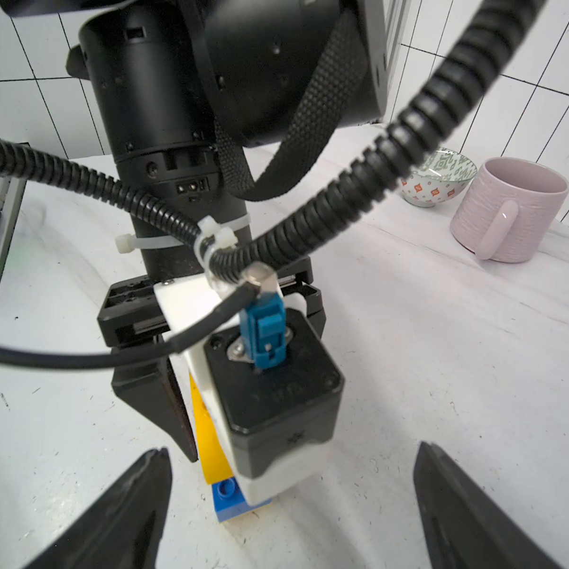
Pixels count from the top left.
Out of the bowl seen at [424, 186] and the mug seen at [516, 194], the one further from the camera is the bowl.
